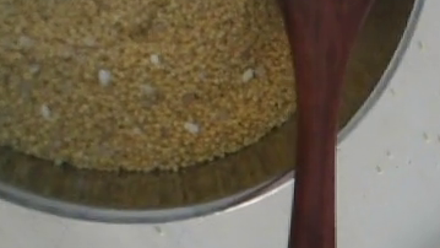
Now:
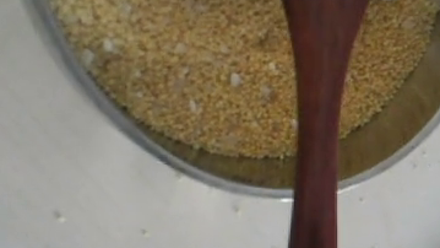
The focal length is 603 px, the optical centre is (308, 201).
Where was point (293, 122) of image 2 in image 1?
[188, 125]
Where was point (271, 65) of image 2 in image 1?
[153, 58]
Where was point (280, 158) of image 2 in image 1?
[173, 171]
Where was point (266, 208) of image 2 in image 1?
[193, 227]
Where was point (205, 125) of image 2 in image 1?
[67, 135]
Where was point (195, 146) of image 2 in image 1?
[57, 161]
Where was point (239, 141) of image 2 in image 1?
[117, 152]
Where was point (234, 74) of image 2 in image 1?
[103, 70]
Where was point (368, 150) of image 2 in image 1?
[281, 157]
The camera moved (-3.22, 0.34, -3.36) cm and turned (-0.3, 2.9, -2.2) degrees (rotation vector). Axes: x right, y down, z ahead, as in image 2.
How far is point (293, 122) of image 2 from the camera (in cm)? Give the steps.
Match in image 1: (188, 125)
Lens distortion: small
With the camera's turn undone = (188, 125) rotated by (0.3, -2.9, 2.2) degrees = (159, 116)
Parallax in x = 159 - 293 = -134 px
Pixels from centre = 159 - 308 = -149 px
Depth = (focal length * move right - pixels from centre * move ahead) / parallax = (603 * (-3.22) - (-149) * (-3.36)) / (-134) = (-1941.66 - 500.64) / (-134) = -2442.3 / (-134) = 18.2 cm
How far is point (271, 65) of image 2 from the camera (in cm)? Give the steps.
Match in image 1: (153, 58)
Lens distortion: small
With the camera's turn undone = (153, 58) rotated by (0.3, -2.9, 2.2) degrees = (126, 46)
Parallax in x = 126 - 271 = -145 px
Pixels from centre = 126 - 308 = -182 px
Depth = (focal length * move right - pixels from centre * move ahead) / parallax = (603 * (-3.22) - (-182) * (-3.36)) / (-145) = (-1941.66 - 611.52) / (-145) = -2553.18 / (-145) = 17.6 cm
